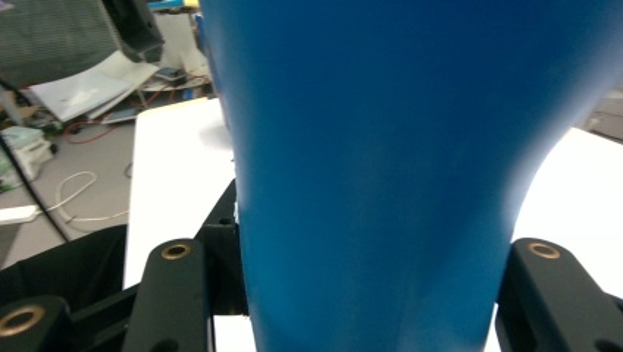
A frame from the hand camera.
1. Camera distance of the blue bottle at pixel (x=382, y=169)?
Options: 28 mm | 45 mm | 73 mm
45 mm
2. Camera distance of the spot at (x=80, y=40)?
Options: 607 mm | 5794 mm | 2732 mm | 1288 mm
2732 mm
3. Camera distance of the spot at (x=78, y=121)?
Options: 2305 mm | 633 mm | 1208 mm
2305 mm
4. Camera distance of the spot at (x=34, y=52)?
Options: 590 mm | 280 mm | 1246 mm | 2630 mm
2630 mm
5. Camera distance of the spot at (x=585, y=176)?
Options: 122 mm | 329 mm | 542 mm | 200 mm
329 mm
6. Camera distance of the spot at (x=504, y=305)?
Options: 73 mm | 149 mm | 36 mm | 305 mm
73 mm
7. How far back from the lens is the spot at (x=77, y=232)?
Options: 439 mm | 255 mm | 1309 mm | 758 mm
1309 mm
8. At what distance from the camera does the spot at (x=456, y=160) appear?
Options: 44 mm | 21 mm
44 mm
